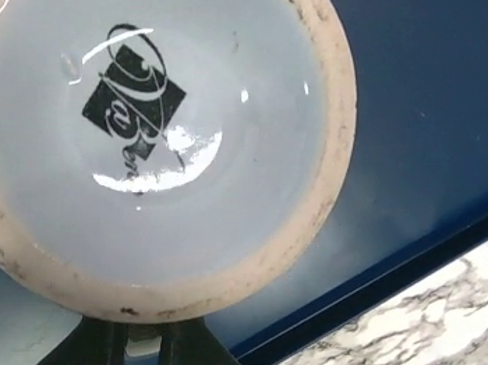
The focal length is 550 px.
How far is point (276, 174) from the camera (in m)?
0.11
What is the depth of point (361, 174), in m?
0.20
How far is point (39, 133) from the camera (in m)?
0.10
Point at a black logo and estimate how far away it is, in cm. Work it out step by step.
Location: (135, 101)
Endpoints: (95, 90), (172, 115)
Size in the image = √((172 - 95)² + (115 - 90)²) = 81 px
Real size ≈ 1.6 cm
Depth = focal length · real size / size in the image = 550 · 1.6 / 81 = 10.9 cm
